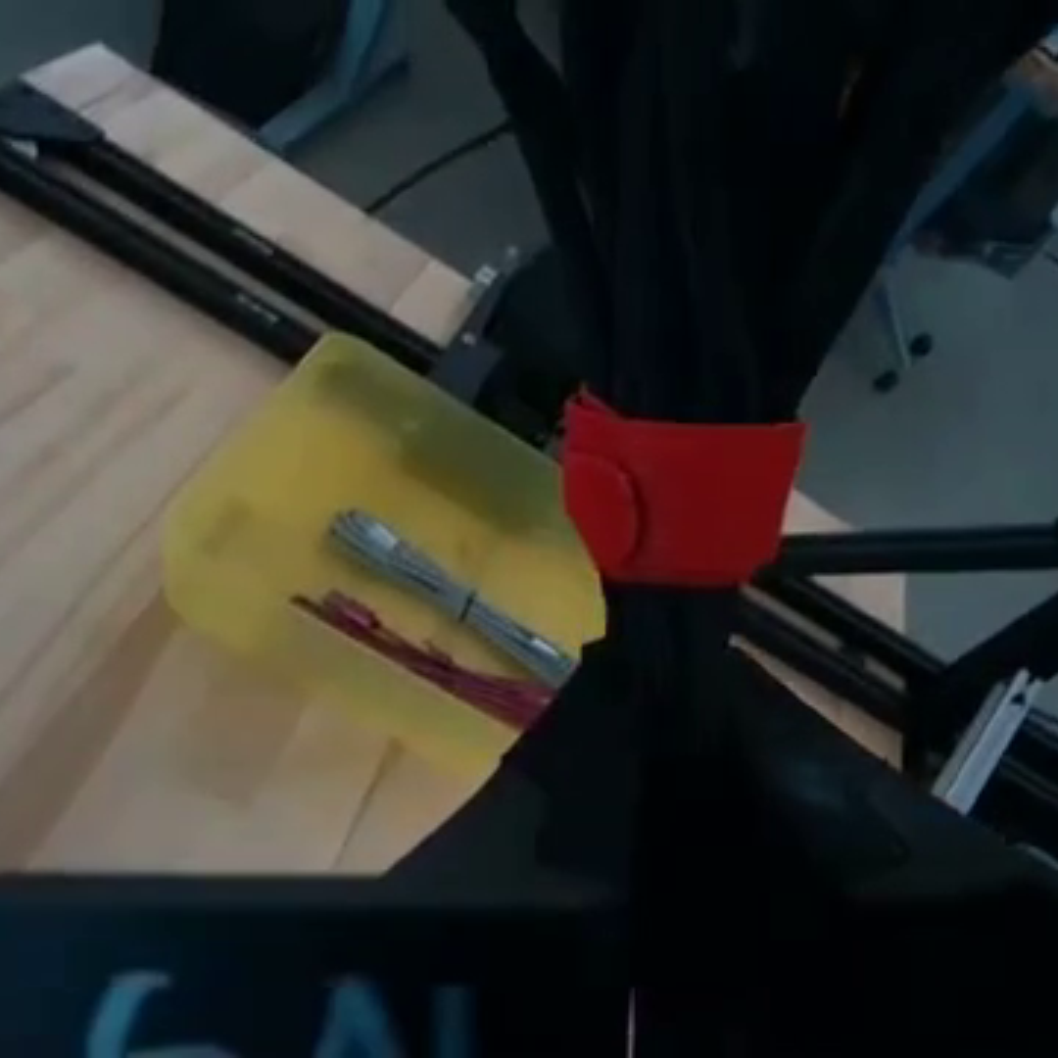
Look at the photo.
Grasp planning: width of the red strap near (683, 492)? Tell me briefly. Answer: The red strap near (683, 492) is roughly 2.1 centimetres across.
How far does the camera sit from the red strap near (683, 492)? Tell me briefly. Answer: From the viewpoint of this photo, the red strap near (683, 492) is 8.7 centimetres away.
